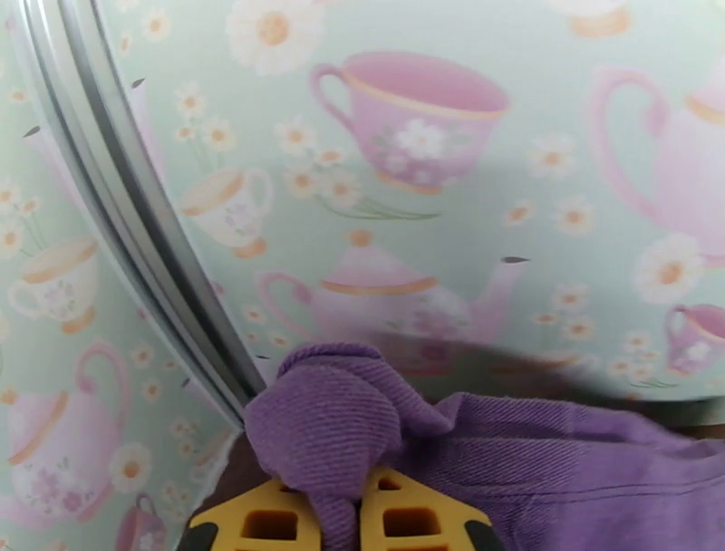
<question>camera view, up or down, to get the fingers pointed at the teapot wallpaper at (x=435, y=181)
a: up
b: down</question>
<answer>a</answer>
<question>camera view, up or down, to get the fingers pointed at the metal corner post at (x=127, y=236)
a: up
b: down</question>
<answer>a</answer>
<question>How much further along its pointing direction must the tool tip go to reach the level of the teapot wallpaper at (x=435, y=181)?
a: 1.8 inches
b: 4.7 inches
c: 2.9 inches</question>
<answer>c</answer>
<question>Left or right: which way must the jaws travel to line up with the metal corner post at (x=127, y=236)?
a: left
b: right</question>
<answer>a</answer>
<question>How much more must the gripper move forward for its fingers to be level with the metal corner post at (x=127, y=236)?
a: 2.6 inches
b: 4.3 inches</question>
<answer>b</answer>
<question>Which direction and how far sideways to align the fingertips with the teapot wallpaper at (x=435, y=181)?
a: 1.2 inches left
b: 1.2 inches right</question>
<answer>b</answer>
